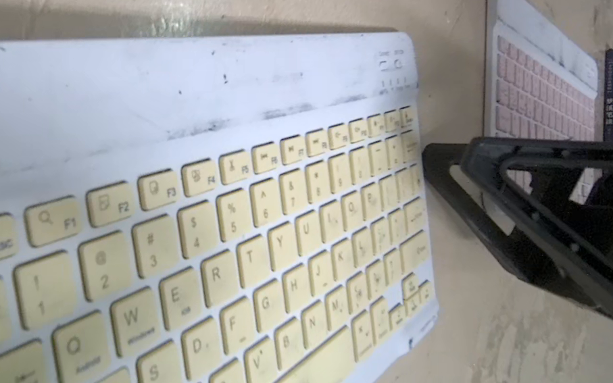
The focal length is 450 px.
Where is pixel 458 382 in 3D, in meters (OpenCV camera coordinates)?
(0.084, 0.106, 0.316)

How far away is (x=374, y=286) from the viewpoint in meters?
0.213

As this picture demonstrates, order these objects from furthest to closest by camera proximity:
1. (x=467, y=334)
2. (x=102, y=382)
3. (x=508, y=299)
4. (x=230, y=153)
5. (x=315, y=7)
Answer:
1. (x=508, y=299)
2. (x=467, y=334)
3. (x=315, y=7)
4. (x=230, y=153)
5. (x=102, y=382)

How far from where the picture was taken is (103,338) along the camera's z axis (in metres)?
0.104

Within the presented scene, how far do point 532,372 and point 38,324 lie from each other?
40.2 centimetres

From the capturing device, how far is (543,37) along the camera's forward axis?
402 millimetres

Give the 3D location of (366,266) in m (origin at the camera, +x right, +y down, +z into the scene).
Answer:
(0.022, 0.029, 0.208)

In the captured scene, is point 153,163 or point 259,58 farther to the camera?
point 259,58

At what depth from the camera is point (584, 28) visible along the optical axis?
49.8 centimetres

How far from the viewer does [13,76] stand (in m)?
0.085

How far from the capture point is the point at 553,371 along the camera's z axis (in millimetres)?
452

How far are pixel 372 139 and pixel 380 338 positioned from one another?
81 mm

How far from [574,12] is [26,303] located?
1.664ft

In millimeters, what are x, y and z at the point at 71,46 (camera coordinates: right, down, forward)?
(-55, -32, 96)

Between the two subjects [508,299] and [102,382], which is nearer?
[102,382]

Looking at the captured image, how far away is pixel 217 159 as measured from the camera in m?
0.136

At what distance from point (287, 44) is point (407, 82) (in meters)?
0.093

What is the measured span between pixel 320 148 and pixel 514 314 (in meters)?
0.259

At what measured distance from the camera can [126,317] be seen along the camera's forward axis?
110 mm

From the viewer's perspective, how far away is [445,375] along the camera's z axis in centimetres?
30.2

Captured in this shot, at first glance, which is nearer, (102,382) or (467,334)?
(102,382)

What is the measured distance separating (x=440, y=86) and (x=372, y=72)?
0.083m

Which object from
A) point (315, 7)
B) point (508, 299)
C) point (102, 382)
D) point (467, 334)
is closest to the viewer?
point (102, 382)
